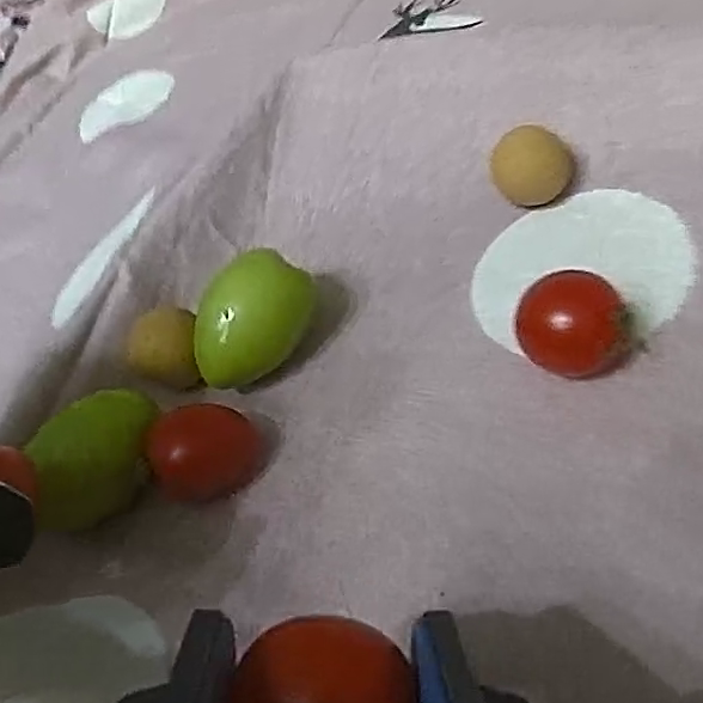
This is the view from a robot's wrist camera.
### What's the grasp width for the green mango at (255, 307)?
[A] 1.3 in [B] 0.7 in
A

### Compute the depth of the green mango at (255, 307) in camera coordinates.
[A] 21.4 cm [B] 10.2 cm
A

